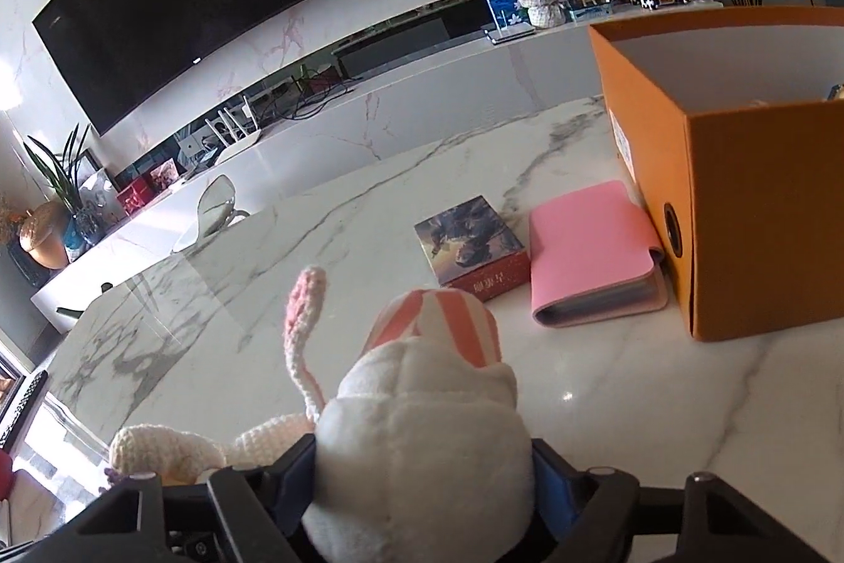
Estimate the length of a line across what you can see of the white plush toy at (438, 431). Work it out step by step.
Actual size ≈ 5.8 cm
Edge pixels: (315, 431), (527, 431)
Size in the image = 527 − 315 = 212 px
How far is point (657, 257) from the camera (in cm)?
23.0
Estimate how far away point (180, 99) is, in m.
1.564
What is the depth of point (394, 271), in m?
0.350
